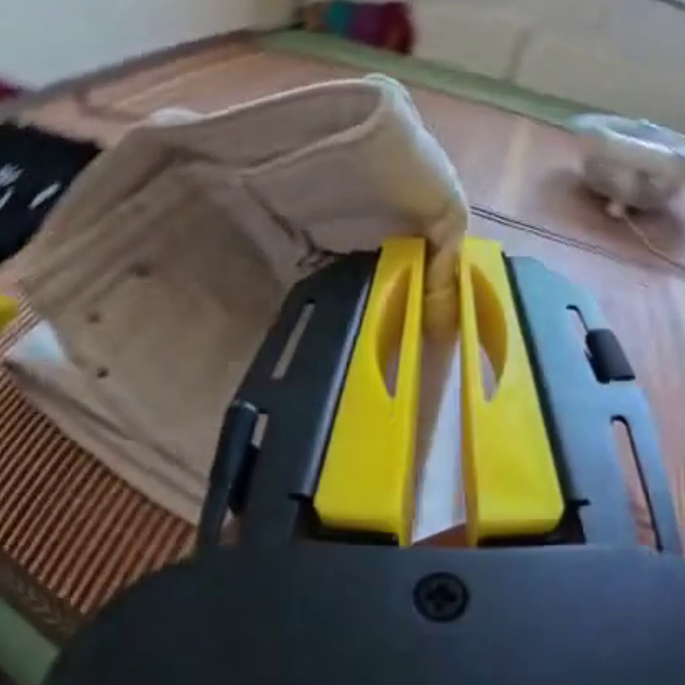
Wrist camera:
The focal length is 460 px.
Query: Let me know whether point 551,178 is farther from the camera than 30 inches.
Result: Yes
Query: Which is further off, point 610,258 or point 447,27?
Result: Point 447,27
Query: Would you say point 662,13 or point 365,33 is farther from the camera?
Result: Point 365,33
Query: Tell me the distance between the camera and point 659,258.
Result: About 30.0 inches
Query: What distance separates point 445,135 from the camera?
Result: About 44.3 inches
Query: How far does point 447,27 sit from point 659,258?
Result: About 61.9 inches
Query: What is the distance between point 445,135 and point 662,13, measured point to point?
Result: About 52.2 inches
